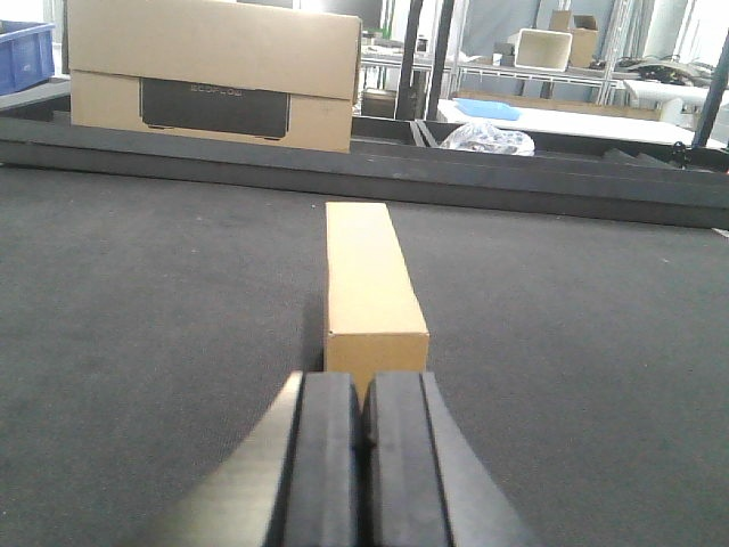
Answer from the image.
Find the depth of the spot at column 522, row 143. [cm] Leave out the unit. 172
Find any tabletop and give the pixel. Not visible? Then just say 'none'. column 137, row 318
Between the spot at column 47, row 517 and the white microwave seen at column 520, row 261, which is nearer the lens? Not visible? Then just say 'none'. none
